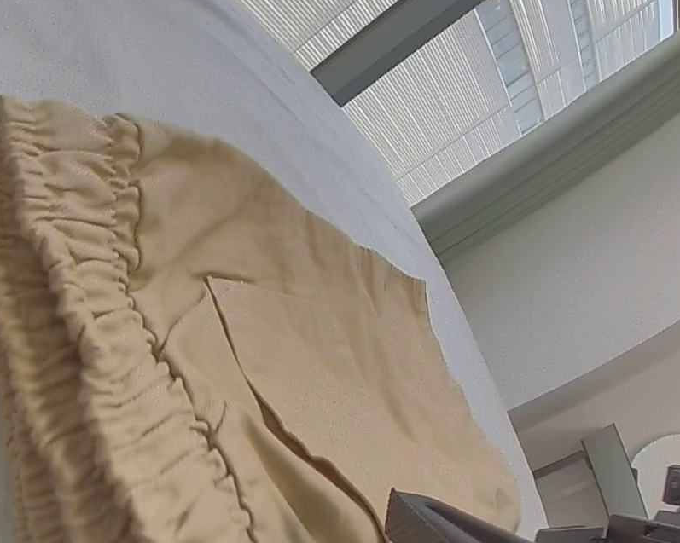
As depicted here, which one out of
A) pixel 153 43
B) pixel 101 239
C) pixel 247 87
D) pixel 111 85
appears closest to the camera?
pixel 101 239

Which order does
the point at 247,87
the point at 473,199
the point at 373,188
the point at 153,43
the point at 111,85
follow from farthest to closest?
the point at 473,199, the point at 373,188, the point at 247,87, the point at 153,43, the point at 111,85

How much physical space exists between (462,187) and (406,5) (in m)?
0.751

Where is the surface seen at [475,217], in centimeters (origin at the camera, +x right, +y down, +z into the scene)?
(59.5, -22.9, 199.1)

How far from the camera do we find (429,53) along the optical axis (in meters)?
1.476

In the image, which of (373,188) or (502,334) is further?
(502,334)

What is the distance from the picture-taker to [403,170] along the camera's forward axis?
6.138 ft

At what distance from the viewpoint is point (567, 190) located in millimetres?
2062

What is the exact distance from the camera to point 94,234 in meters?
0.077

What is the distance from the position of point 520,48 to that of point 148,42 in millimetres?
1687

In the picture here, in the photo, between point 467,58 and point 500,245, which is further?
point 500,245

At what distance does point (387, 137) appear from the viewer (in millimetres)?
1711

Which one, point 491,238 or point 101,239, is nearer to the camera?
point 101,239

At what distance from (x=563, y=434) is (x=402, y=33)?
6.770 feet

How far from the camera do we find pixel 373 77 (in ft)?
4.685

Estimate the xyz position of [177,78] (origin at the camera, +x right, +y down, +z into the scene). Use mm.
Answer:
(-105, -138, 280)

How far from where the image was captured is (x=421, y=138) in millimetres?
1778

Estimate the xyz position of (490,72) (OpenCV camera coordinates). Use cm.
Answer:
(59.3, -72.2, 163.4)

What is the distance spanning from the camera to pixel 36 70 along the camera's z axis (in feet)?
0.486

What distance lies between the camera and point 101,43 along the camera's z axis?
0.211 meters

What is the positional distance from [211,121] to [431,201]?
166.9 cm

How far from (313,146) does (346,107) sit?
105.6cm

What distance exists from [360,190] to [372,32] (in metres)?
0.948
